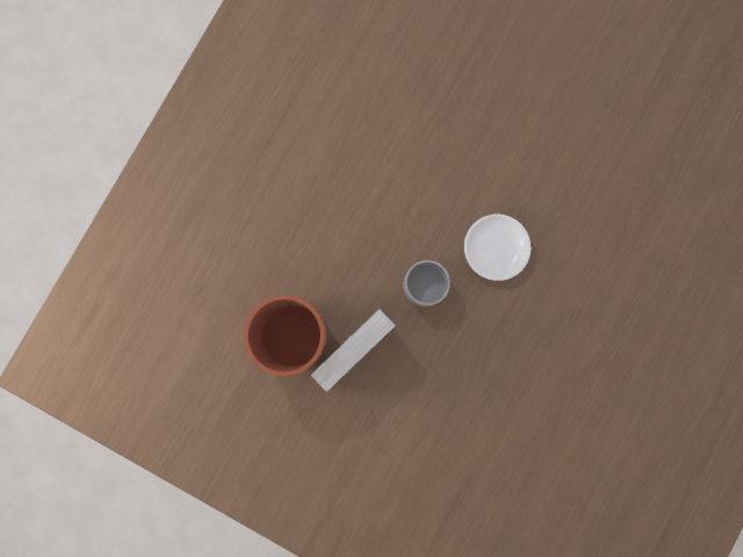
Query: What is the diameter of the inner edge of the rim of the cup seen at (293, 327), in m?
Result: 0.085
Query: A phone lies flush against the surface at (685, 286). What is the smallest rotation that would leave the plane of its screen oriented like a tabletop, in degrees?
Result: 0
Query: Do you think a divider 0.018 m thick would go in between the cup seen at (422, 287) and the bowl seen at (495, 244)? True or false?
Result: True
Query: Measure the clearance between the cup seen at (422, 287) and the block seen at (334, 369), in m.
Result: 0.041
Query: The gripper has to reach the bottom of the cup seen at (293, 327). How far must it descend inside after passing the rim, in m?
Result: 0.103
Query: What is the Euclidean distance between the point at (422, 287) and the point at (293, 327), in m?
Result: 0.179
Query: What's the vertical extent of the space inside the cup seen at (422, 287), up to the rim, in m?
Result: 0.036
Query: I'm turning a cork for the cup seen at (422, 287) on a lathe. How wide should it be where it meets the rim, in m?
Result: 0.053
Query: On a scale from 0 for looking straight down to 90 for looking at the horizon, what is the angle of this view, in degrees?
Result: 5
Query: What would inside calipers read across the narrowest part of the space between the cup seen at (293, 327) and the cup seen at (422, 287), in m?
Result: 0.114
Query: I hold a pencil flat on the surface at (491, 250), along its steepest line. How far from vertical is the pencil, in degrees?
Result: 90
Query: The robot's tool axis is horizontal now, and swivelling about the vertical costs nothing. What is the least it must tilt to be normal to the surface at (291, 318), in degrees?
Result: 90
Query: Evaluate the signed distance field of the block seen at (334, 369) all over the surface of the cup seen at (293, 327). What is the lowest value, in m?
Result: 0.008
